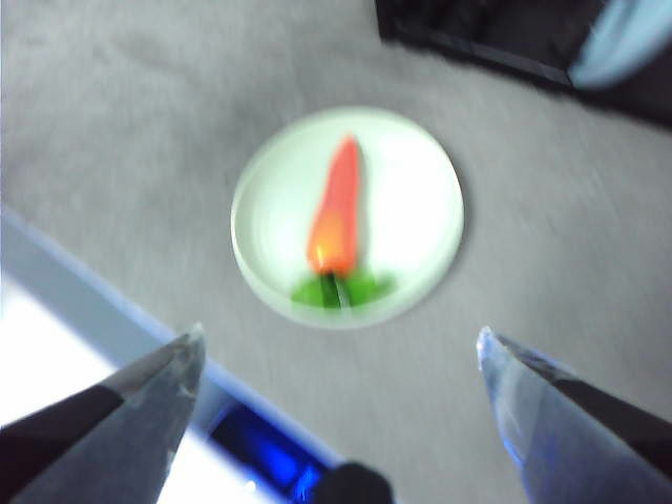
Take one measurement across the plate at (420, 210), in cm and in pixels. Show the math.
Actual span ≈ 19.8 cm
Edges: (232, 241), (461, 195)
Apparent span = √((461 − 232)² + (241 − 195)²) = 234 px
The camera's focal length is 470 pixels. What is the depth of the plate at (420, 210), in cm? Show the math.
Depth = focal length × actual span / apparent span = 470 × 19.8 / 234 = 39.8 cm
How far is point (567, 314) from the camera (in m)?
0.360
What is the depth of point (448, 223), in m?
0.386
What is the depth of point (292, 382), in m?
0.379
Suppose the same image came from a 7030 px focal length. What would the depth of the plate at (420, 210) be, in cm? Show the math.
Depth = focal length × actual span / apparent span = 7030 × 19.8 / 234 = 594.8 cm
